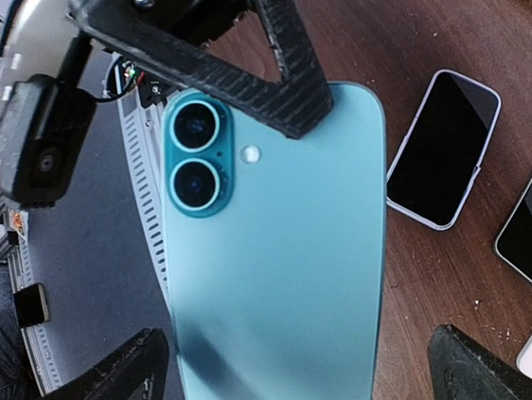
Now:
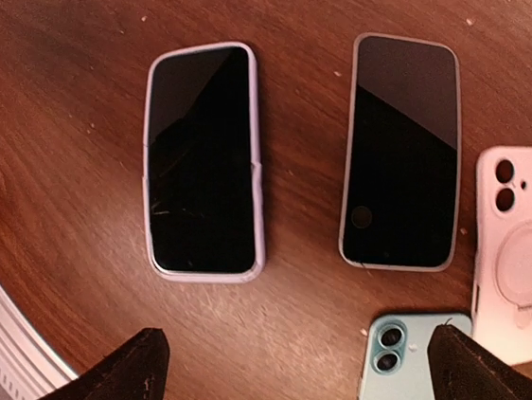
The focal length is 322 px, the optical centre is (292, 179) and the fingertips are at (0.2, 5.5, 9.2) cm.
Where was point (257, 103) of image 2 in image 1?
[492, 133]
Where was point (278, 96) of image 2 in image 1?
[502, 136]
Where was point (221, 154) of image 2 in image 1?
[461, 150]
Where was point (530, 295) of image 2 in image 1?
out of view
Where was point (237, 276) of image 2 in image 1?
[434, 224]
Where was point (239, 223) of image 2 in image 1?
[453, 195]
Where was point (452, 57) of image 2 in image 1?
out of view
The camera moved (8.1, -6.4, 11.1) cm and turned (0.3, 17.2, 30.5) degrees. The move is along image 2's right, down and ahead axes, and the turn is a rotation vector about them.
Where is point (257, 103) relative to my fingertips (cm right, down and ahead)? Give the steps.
Same point in image 1: (492, 133)
Lens distortion: too large to triangulate
Depth ≈ 19.3 cm
Right of the camera = (x - centre x) × depth / focal length = (257 - 292) × 19.3 / 322 = -2.1 cm
Down from the camera = (y - centre y) × depth / focal length = (103 - 179) × 19.3 / 322 = -4.6 cm
Offset = (right, down, depth) - fingertips = (-2.1, -4.6, 19.3) - (0.2, 5.5, 9.2) = (-2.3, -10.1, 10.1) cm
Between the fingers? no
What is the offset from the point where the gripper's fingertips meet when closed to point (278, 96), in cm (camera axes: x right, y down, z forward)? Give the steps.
Same point in image 1: (502, 136)
Lens distortion: too large to triangulate
Depth ≈ 20.1 cm
Right of the camera = (x - centre x) × depth / focal length = (278 - 292) × 20.1 / 322 = -0.9 cm
Down from the camera = (y - centre y) × depth / focal length = (96 - 179) × 20.1 / 322 = -5.2 cm
Offset = (right, down, depth) - fingertips = (-0.9, -5.2, 20.1) - (0.2, 5.5, 9.2) = (-1.1, -10.7, 10.9) cm
Between the fingers? no
